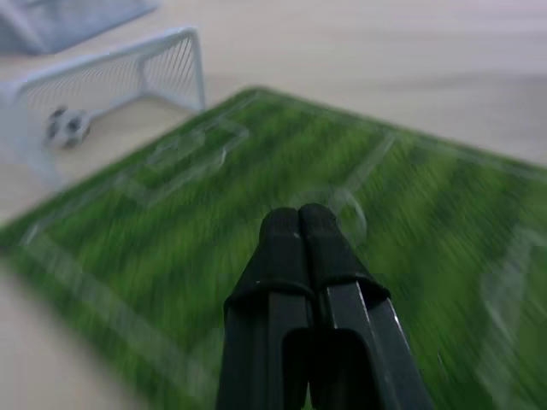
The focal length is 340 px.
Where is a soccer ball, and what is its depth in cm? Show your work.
Position in the image: (67, 131)
Endpoints: (47, 126), (90, 129)
Apparent span = √((90 - 47)² + (129 - 126)²) = 43 px
True span ≈ 3.1 cm
Distance = focal length × true span / apparent span = 340 × 3.1 / 43 = 24.5 cm
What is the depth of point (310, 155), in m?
0.202
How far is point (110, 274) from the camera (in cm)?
14.1
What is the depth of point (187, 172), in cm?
19.3
